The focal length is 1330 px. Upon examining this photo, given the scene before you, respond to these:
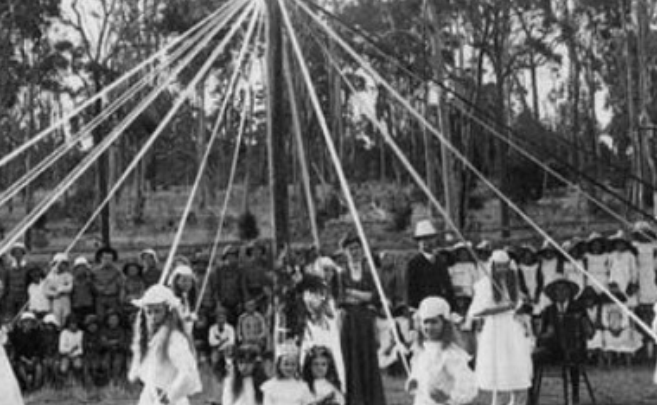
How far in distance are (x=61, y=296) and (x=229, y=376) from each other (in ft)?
22.9

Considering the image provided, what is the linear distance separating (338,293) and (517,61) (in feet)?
116

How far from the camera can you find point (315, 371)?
10198 millimetres

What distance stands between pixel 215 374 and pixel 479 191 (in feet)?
115

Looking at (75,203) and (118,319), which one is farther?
(75,203)

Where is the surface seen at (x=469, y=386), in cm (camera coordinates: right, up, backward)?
(83, -108, -788)

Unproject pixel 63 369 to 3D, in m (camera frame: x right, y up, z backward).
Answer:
(-3.26, -2.05, -16.20)

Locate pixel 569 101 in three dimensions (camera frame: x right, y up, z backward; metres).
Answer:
(10.08, 4.24, -56.20)

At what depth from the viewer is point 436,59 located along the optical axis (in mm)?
36533

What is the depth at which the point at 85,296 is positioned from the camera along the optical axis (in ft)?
54.9

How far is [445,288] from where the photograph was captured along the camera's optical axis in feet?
44.4

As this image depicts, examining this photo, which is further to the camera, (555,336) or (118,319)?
(118,319)

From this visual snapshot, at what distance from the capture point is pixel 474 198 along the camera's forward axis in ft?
153

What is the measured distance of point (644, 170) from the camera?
1469 inches

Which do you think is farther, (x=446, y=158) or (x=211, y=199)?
(x=211, y=199)

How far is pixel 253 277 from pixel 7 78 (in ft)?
61.7

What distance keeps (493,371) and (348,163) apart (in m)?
41.3

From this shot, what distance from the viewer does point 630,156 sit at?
5206 cm

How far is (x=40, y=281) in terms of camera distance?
1677 centimetres

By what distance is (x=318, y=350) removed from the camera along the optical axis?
33.3ft

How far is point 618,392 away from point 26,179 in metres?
7.56

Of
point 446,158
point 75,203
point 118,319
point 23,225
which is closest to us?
point 23,225

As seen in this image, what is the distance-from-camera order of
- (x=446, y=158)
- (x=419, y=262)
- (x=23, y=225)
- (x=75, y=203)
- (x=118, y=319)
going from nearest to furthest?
(x=23, y=225), (x=419, y=262), (x=118, y=319), (x=446, y=158), (x=75, y=203)
